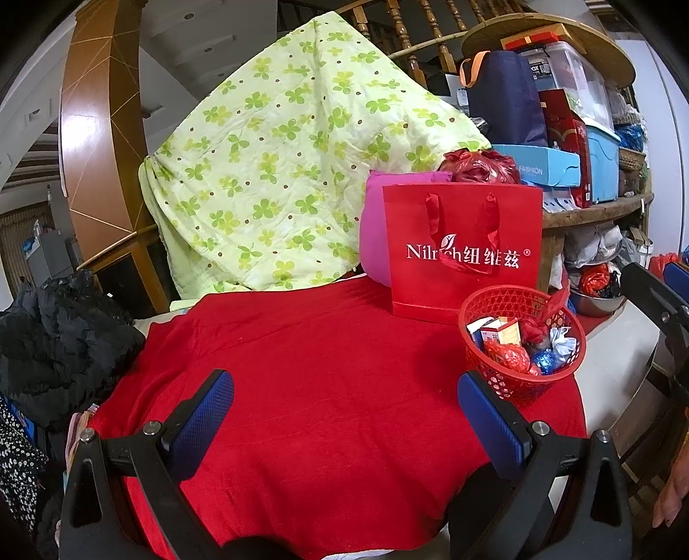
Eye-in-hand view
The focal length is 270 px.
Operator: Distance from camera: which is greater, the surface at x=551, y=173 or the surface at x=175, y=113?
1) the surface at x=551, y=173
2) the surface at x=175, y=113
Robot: 2
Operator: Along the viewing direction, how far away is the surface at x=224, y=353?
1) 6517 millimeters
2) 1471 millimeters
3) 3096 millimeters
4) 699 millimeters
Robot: 4
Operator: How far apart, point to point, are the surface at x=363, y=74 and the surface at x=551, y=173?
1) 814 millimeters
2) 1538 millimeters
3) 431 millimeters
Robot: 1
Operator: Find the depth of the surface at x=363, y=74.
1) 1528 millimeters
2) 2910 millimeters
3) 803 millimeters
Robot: 3
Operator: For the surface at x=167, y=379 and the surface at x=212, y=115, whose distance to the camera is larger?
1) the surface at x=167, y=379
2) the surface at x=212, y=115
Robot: 2
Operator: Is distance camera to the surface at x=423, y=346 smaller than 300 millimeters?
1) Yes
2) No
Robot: 2
